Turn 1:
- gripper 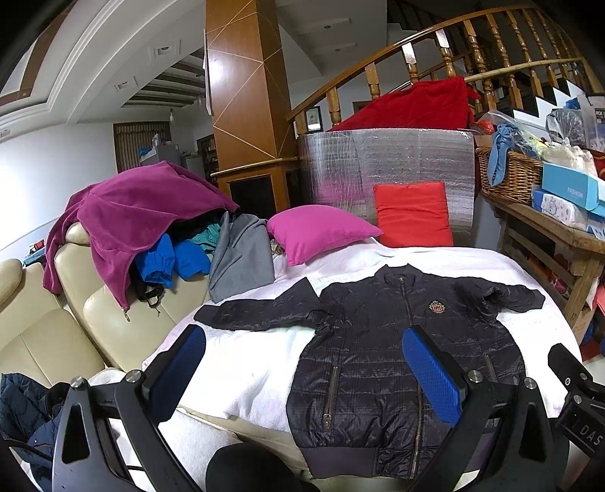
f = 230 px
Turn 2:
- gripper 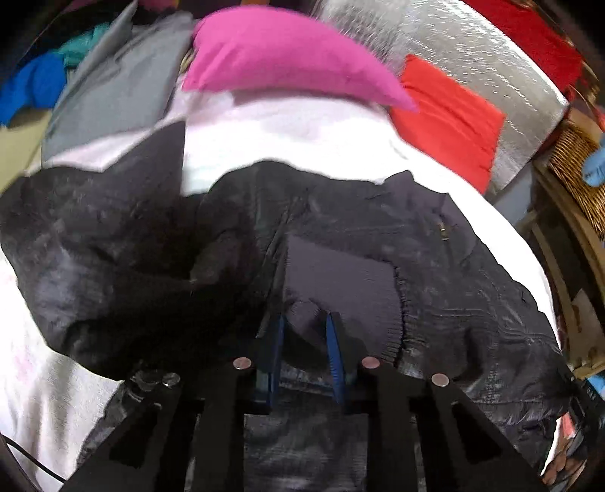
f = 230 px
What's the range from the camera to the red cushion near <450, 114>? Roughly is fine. 48 centimetres
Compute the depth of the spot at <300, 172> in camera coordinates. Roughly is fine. 23 centimetres
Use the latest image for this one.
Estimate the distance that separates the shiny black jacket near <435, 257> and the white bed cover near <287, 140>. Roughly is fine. 28 centimetres
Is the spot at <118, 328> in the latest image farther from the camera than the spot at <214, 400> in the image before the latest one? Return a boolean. False
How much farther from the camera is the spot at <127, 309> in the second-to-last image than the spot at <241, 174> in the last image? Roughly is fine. 34 centimetres
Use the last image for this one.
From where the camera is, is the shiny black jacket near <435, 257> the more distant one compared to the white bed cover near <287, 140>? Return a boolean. False
